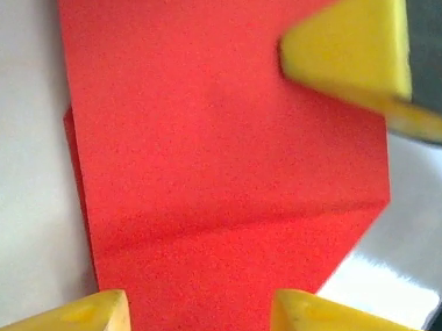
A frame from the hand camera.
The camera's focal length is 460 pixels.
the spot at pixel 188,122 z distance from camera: 140 millimetres.
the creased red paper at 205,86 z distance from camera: 141 millimetres.
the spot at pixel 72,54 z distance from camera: 126 millimetres.
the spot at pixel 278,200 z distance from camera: 152 millimetres.
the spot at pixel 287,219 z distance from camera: 154 millimetres.
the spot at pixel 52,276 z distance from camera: 138 millimetres.
